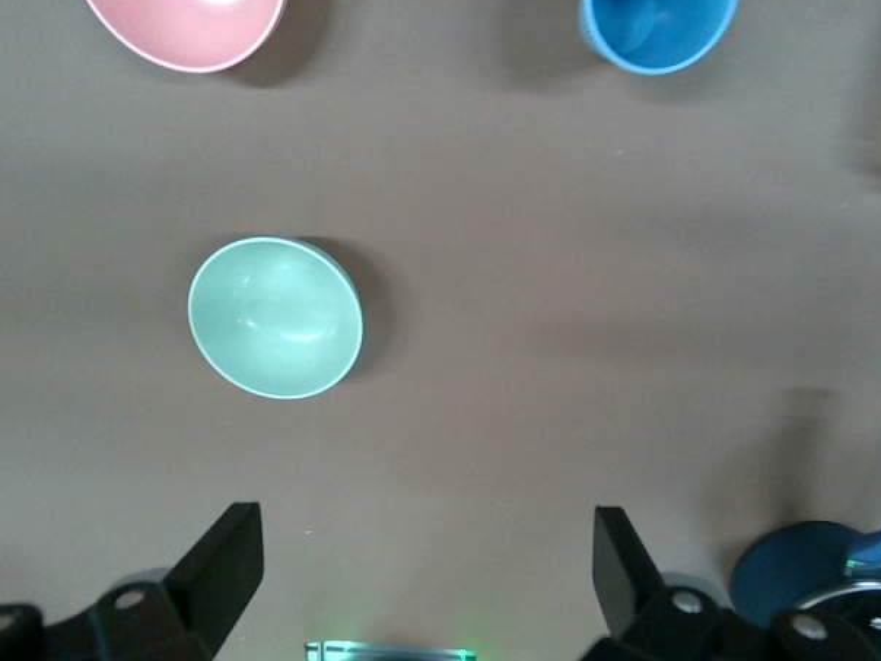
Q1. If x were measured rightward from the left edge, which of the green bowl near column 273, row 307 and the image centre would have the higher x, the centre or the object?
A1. the centre

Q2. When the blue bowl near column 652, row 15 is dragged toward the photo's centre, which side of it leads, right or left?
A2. left

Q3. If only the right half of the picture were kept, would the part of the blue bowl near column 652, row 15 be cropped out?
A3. no

